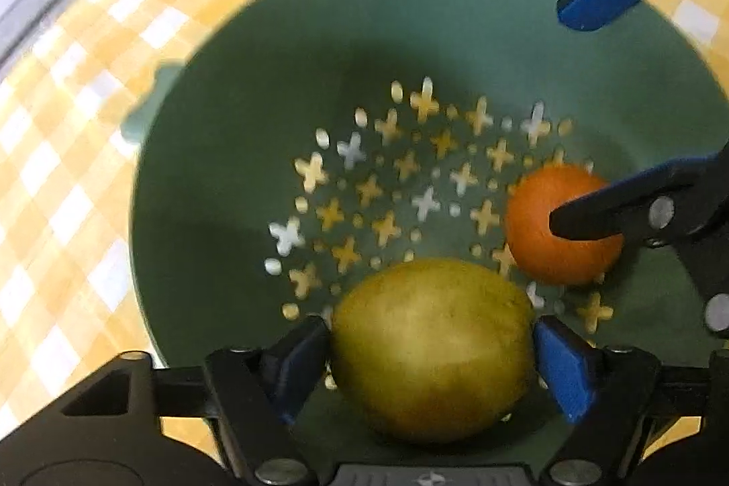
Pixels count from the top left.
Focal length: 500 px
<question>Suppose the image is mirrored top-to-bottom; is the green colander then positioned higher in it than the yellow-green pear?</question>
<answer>no</answer>
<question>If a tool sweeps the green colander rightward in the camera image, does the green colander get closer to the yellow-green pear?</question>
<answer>yes</answer>
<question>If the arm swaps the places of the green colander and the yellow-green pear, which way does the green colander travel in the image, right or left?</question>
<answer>right</answer>
